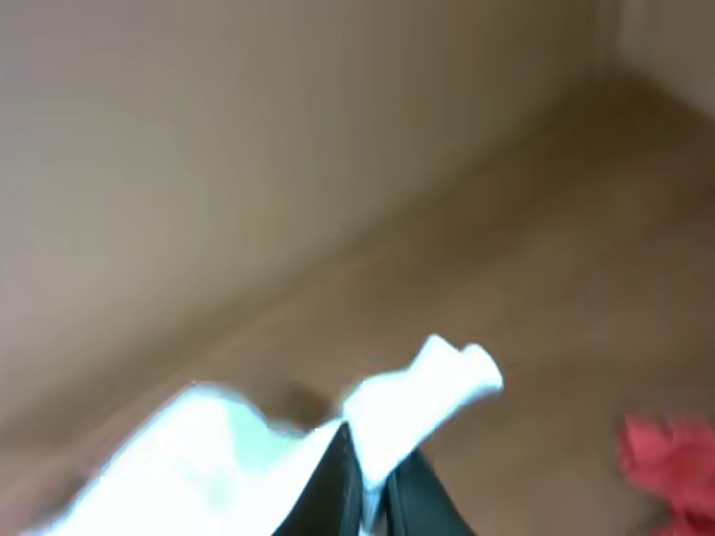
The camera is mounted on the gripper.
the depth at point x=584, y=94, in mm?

approximately 610 mm

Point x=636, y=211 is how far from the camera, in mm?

approximately 511 mm

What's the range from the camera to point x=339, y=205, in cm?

approximately 57.3 cm

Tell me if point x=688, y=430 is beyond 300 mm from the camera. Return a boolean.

true

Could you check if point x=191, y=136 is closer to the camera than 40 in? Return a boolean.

true

